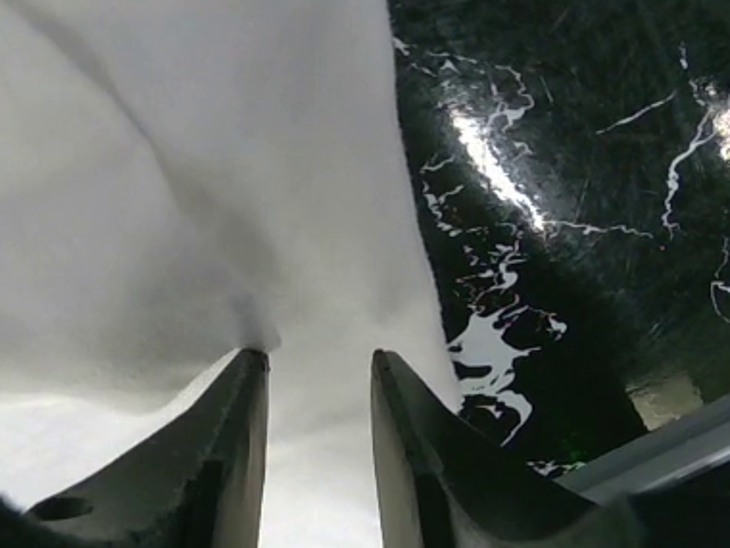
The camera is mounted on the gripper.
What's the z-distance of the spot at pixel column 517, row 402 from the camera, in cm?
That's 21.5 centimeters.

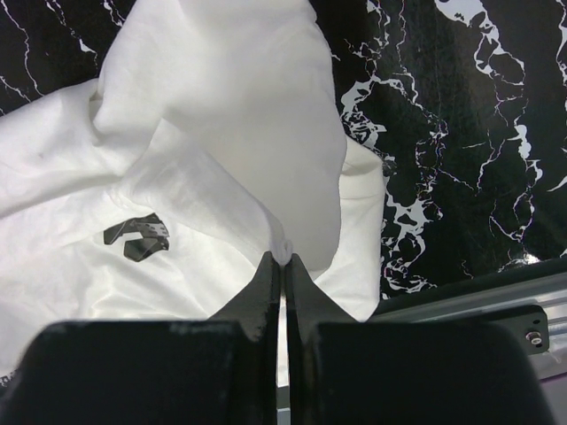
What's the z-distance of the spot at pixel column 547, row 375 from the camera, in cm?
That's 39.5 centimeters.

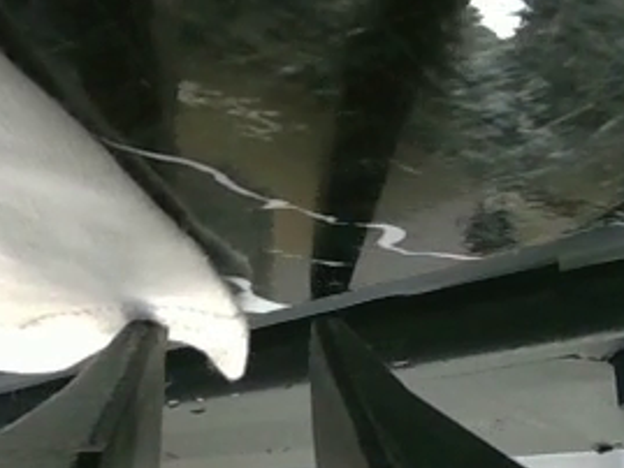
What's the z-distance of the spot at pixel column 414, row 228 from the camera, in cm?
That's 10.9 centimeters.

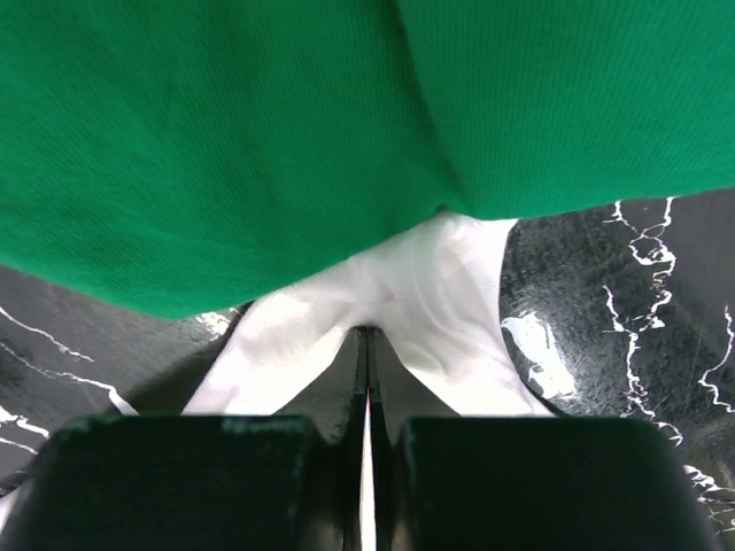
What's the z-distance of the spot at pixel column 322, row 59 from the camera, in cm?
That's 6.3 centimeters.

